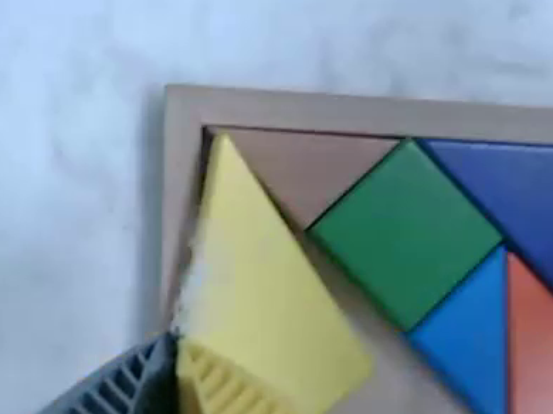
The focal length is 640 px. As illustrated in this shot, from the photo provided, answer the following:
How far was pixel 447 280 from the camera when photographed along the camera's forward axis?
0.489 feet

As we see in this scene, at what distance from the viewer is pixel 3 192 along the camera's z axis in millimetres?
140

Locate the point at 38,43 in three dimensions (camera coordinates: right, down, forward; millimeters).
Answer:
(-54, -38, 144)

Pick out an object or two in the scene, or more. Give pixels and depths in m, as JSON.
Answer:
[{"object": "yellow triangle", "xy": [254, 298], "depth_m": 0.141}]

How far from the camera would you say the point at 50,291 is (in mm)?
140

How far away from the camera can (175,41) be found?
0.151m

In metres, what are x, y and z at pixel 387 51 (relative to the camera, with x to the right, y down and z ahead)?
(0.026, -0.037, 0.161)

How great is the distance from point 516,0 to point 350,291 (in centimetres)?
8.3

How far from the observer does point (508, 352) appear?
0.151 m

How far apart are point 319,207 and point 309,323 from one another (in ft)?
0.085

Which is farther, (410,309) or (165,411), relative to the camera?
(410,309)

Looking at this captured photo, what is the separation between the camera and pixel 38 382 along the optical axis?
0.139 meters

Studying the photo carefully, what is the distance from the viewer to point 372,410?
15.1cm

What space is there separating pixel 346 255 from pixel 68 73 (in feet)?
0.247

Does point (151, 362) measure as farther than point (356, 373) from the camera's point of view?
No

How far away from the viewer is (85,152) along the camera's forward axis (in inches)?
5.68

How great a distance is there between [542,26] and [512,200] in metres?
0.047

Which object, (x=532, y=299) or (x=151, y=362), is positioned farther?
(x=532, y=299)
